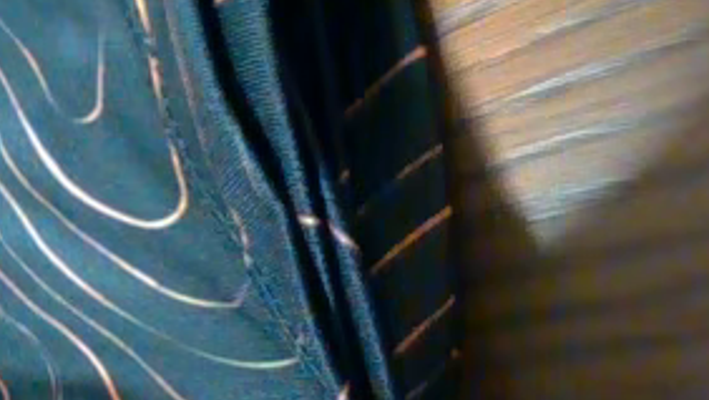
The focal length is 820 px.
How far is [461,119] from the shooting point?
8.9 cm

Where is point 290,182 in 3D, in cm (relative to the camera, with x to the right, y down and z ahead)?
(-0.8, -0.2, 10.0)

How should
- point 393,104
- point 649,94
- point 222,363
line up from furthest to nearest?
point 222,363 > point 393,104 > point 649,94

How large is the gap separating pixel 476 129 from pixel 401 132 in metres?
0.010

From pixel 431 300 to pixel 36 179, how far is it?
83 mm

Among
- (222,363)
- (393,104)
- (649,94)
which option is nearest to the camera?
(649,94)

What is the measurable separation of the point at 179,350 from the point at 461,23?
0.228ft

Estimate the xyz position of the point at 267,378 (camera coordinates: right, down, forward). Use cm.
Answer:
(-1.2, 2.5, 11.5)

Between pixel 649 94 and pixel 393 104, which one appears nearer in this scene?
pixel 649 94

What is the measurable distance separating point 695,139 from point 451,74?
2.8 centimetres

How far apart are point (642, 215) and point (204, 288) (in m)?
0.066

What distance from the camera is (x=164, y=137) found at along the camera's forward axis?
0.121m

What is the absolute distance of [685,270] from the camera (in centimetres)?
7.6

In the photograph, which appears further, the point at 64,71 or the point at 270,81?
the point at 64,71

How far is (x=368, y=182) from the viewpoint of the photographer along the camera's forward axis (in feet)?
0.317

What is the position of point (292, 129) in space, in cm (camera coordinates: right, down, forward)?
(-0.7, -0.8, 9.7)

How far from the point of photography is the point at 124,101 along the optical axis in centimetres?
12.6

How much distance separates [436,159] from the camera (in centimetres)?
9.3

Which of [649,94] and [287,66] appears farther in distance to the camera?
[287,66]

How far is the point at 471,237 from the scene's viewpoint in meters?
0.092

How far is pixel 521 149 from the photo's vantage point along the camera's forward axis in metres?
0.084

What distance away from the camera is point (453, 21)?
0.087 metres
